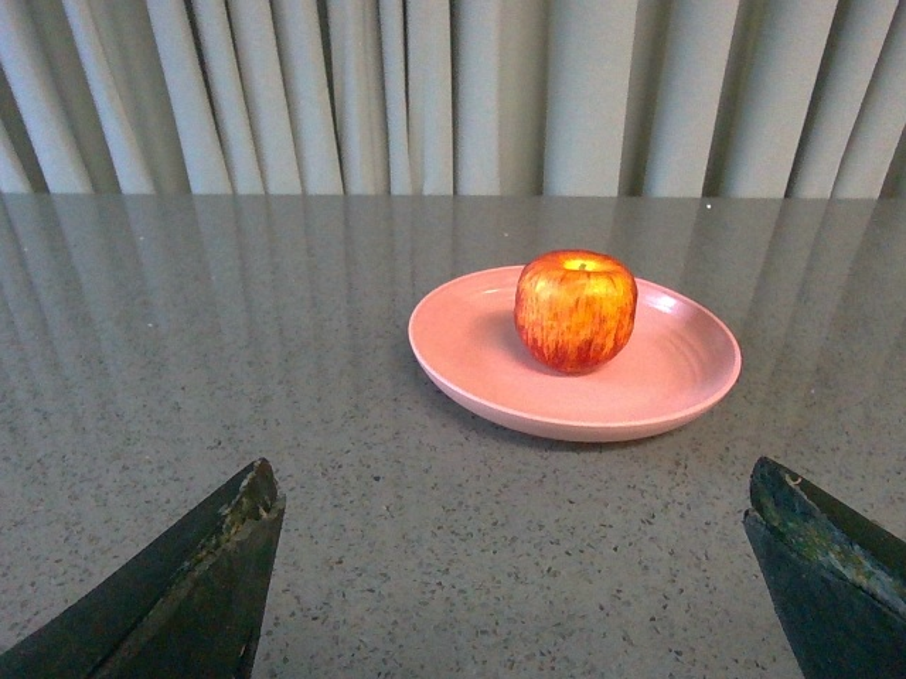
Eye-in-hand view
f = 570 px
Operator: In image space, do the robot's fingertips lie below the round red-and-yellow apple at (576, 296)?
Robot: yes
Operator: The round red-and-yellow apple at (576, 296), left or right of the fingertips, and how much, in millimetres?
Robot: right by 56 millimetres
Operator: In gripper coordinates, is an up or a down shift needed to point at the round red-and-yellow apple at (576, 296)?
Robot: down
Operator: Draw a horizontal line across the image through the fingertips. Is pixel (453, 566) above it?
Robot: no
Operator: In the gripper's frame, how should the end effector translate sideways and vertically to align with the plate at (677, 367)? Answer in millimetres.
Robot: right by 124 millimetres, down by 107 millimetres
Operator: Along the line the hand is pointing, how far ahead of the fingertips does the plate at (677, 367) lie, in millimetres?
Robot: about 204 millimetres
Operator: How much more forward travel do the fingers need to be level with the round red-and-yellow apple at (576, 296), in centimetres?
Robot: about 18.9 centimetres
